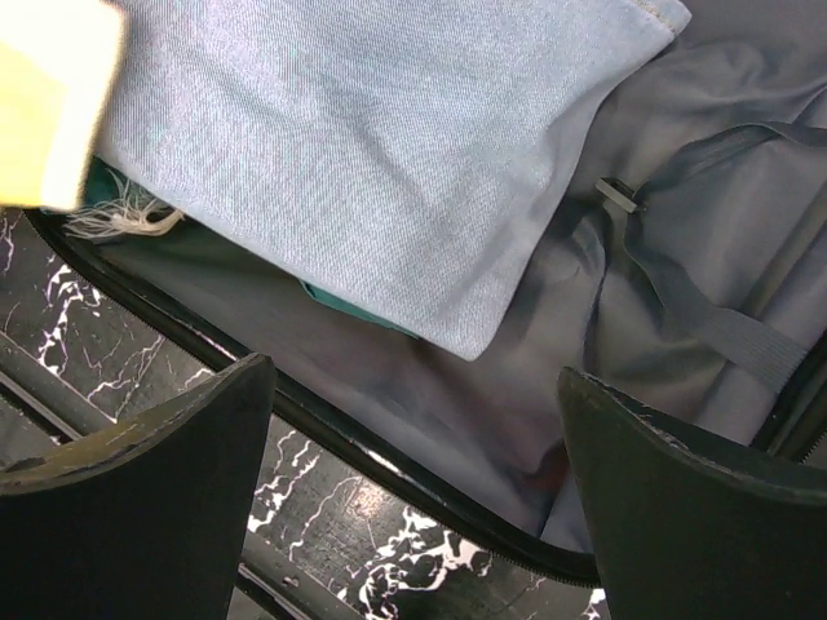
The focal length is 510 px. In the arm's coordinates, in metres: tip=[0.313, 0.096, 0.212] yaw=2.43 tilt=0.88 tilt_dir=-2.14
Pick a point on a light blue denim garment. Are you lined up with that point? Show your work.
Light blue denim garment: pixel (385, 147)
Where the gripper would land, going straight down: (455, 351)
Error right in the image ≈ -0.029 m
Error up in the image ≈ 0.101 m
Image right, in the arm's axes = (cos(yaw), sin(yaw)) = (cos(2.43), sin(2.43)) = (-0.757, 0.653)
Image up, in the arm's axes = (-sin(yaw), cos(yaw)) = (-0.653, -0.757)
Move = error right × image right + error up × image up = -0.029 × (-0.757, 0.653) + 0.101 × (-0.653, -0.757) = (-0.044, -0.095) m
Goal = tip + move = (0.313, 0.096) + (-0.044, -0.095) = (0.269, 0.001) m
Length of the move = √((-0.044)² + (-0.095)²) = 0.105 m
Lined up (within 0.02 m)? 0.105 ≥ 0.02, so no
